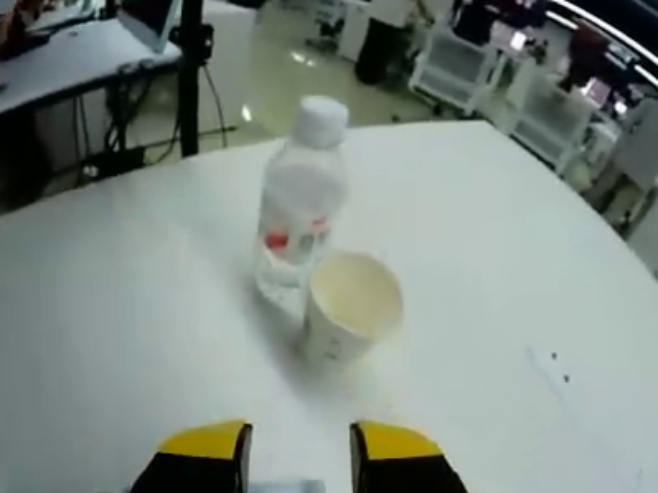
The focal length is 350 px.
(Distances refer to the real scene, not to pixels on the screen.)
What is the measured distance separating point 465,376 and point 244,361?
0.204m

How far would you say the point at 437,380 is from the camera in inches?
11.40

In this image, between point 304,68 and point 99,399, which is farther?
point 304,68

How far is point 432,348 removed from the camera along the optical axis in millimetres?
313

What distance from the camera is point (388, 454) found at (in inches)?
3.17

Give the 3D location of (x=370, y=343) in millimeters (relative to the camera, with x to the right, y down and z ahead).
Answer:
(28, 63, 221)

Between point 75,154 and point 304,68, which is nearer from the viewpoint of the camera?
point 75,154

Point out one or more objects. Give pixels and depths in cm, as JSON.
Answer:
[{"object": "bottle", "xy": [294, 211], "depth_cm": 23.1}, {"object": "cup", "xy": [350, 305], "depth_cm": 23.0}]

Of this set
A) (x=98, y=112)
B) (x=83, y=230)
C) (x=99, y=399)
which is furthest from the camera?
(x=98, y=112)

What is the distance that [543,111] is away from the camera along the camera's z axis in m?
1.955

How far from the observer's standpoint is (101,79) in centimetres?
28.5

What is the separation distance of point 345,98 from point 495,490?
2.885 m

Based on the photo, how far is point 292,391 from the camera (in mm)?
254

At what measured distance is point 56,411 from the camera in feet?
0.598

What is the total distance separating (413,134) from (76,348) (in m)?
0.649

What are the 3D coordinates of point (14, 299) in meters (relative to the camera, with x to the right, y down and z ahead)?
(-0.297, 0.048, 0.229)

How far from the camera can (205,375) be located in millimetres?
244

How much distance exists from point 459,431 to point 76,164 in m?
1.732
